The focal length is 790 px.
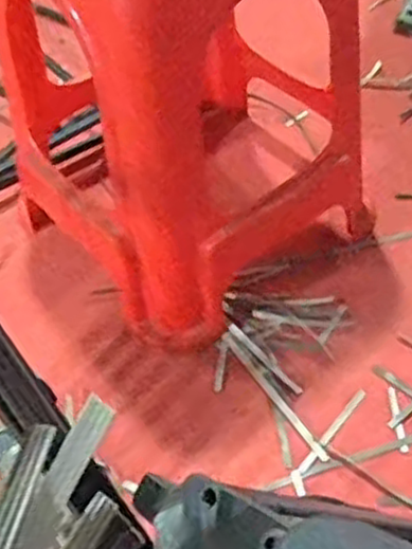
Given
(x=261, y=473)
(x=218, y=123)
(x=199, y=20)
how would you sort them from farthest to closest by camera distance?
(x=218, y=123) → (x=261, y=473) → (x=199, y=20)

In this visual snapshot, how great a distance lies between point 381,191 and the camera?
1134 millimetres

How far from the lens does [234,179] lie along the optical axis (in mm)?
1194

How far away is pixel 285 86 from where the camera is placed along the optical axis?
114.9 cm

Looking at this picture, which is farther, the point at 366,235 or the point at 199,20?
the point at 366,235

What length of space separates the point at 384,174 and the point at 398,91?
24.0 cm

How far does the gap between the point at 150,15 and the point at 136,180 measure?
0.564ft

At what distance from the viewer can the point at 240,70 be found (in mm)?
1203

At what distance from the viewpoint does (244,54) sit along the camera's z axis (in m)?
1.17

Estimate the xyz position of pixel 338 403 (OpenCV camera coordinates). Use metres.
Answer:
(0.156, 0.152, 0.917)

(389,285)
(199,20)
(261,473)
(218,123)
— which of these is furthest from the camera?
(218,123)

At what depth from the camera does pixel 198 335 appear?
983 mm

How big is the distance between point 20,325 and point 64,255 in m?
0.11

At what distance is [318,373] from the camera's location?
0.95 m

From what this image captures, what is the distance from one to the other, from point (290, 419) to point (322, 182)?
0.36 metres

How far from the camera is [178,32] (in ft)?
2.56

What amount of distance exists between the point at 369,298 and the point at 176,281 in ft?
0.85

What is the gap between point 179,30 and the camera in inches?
30.72

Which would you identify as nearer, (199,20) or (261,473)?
(199,20)

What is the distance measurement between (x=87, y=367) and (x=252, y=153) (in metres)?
0.44

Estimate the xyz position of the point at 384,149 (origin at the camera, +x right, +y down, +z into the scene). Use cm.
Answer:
(27.9, -19.5, 120.5)

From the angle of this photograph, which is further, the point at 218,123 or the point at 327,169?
the point at 218,123

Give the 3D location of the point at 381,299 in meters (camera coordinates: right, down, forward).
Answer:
(0.230, 0.033, 1.017)
